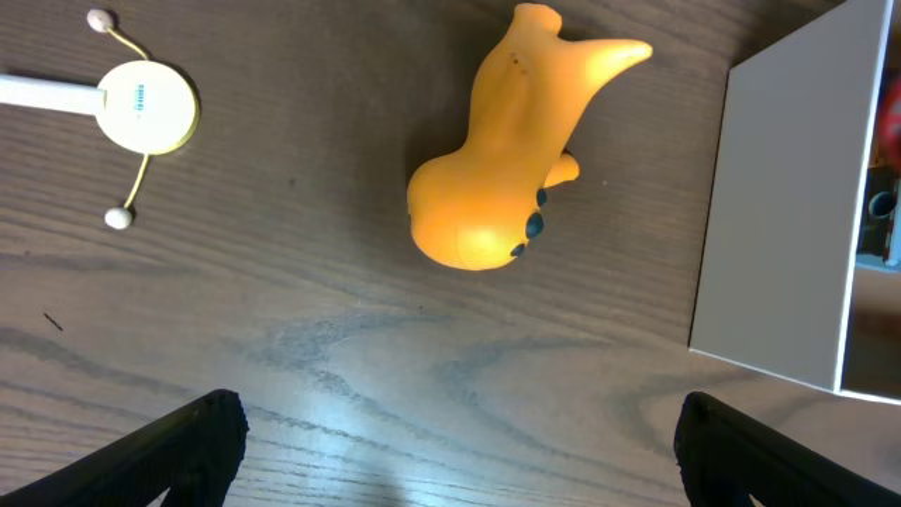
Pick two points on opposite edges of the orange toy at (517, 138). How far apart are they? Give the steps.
Physical size ≈ 12.8 cm
Edge pixels: (442, 263), (576, 42)
Apparent size = √((576 - 442)² + (263 - 42)²) = 258 px
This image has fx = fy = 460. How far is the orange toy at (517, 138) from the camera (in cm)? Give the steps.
Depth = focal length × physical size / apparent size = 460 × 12.8 / 258 = 22.8 cm
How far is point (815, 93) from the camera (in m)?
0.21
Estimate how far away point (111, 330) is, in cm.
25.1
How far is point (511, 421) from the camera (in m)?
0.28
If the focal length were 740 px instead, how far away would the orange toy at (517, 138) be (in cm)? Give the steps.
Depth = focal length × physical size / apparent size = 740 × 12.8 / 258 = 36.7 cm
